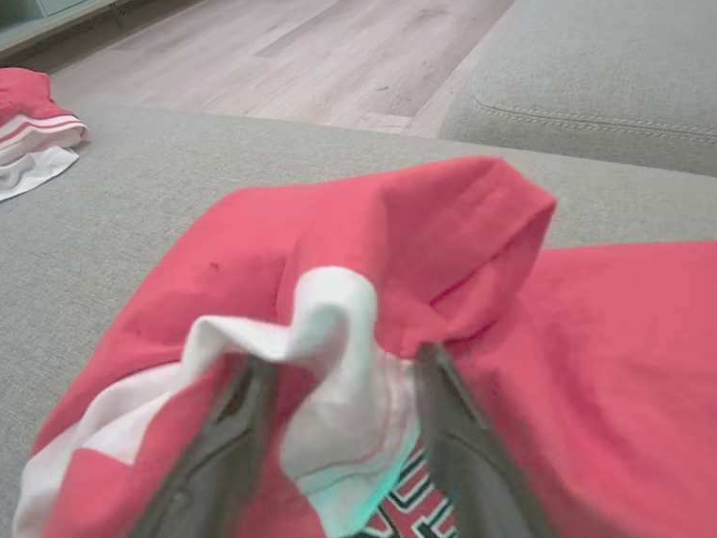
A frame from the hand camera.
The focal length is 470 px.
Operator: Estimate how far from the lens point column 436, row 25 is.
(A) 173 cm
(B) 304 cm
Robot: A
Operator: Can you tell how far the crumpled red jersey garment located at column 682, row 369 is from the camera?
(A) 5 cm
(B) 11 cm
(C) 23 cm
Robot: B
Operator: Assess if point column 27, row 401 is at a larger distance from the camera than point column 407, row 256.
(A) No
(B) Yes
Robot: B
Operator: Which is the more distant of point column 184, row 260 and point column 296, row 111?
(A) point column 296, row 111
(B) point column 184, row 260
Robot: A
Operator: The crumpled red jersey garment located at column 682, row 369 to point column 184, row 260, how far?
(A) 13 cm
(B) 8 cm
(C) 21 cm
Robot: A
